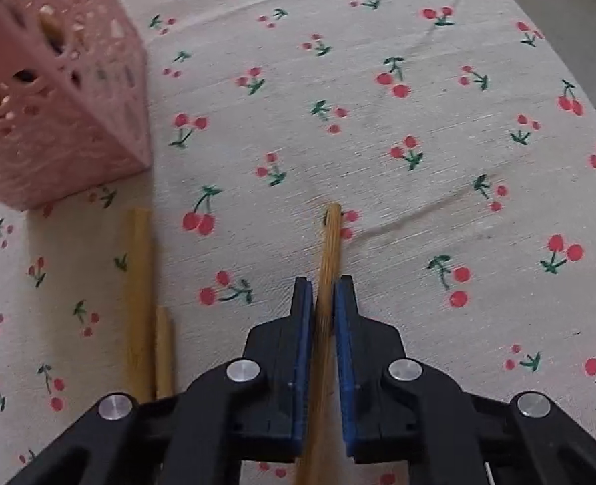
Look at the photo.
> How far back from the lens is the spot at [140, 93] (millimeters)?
The camera is separated from the spot at [140, 93] by 149mm.
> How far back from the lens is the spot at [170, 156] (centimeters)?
From where the picture was taken, the spot at [170, 156] is about 14.7cm away.
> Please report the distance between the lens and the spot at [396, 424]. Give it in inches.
The camera sees the spot at [396, 424] at a depth of 2.8in.
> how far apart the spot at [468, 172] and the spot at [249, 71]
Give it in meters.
From the spot at [468, 172] to the spot at [249, 71] it is 0.092m.
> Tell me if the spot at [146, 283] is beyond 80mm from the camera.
Yes
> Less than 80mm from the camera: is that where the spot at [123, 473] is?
Yes
